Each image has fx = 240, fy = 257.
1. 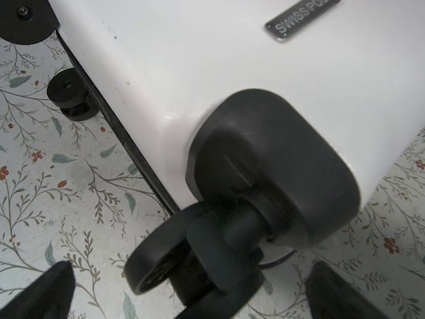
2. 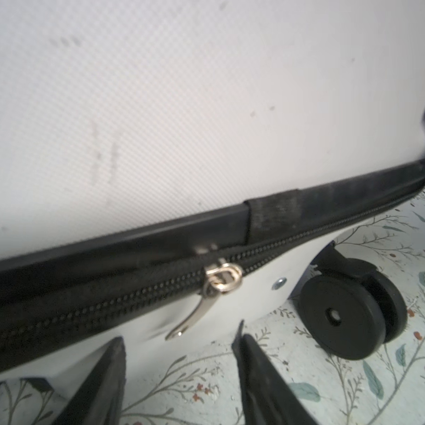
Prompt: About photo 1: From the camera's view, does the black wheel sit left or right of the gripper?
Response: left

